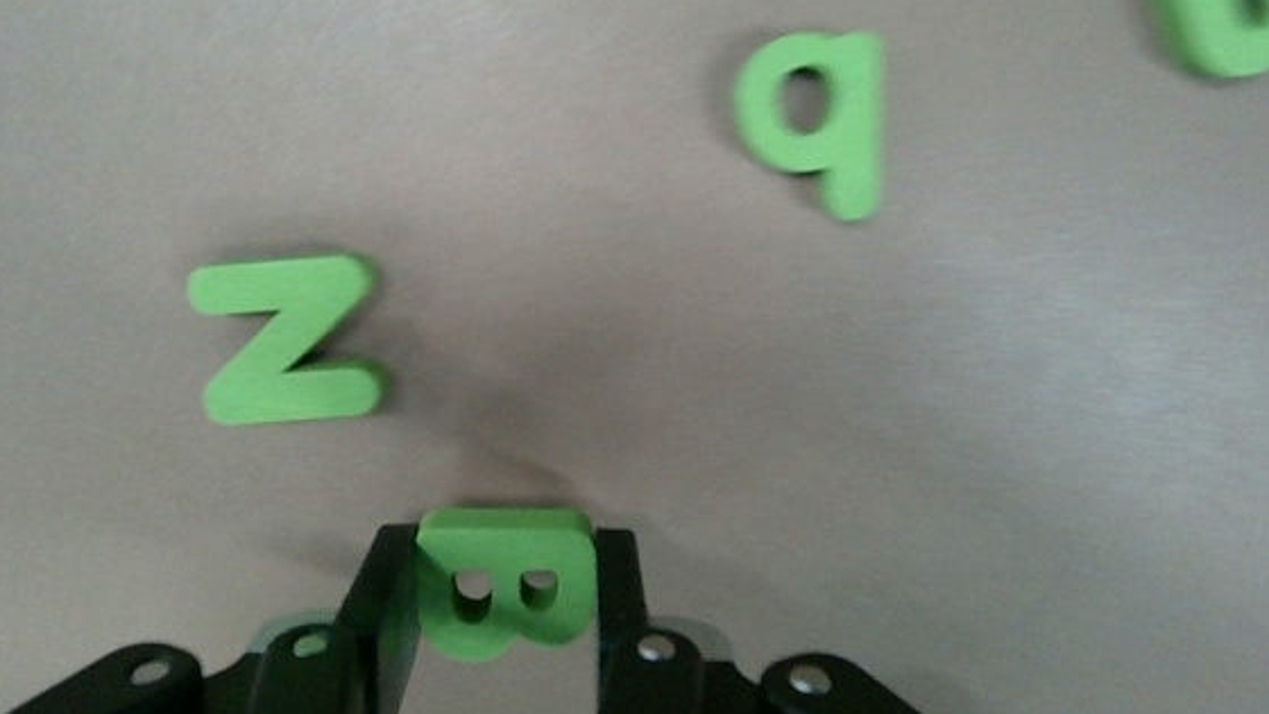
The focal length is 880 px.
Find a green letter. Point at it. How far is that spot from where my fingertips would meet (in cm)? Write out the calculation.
Where the fingertips would meet: at (505, 604), depth ≈ 16.4 cm
Green letter: at (259, 388), depth ≈ 15.8 cm
Ahead = object depth − fingertip depth = 15.8 − 16.4 = -0.6 cm
Right of the fingertips ≈ -4.4 cm
Down from the fingertips ≈ -4.1 cm
Distance = √(ahead² + right² + down²) = √((-0.6)² + (-4.4)² + (-4.1)²) = 6.0 cm
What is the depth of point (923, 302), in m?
0.17
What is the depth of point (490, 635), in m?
0.15
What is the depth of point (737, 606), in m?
0.17
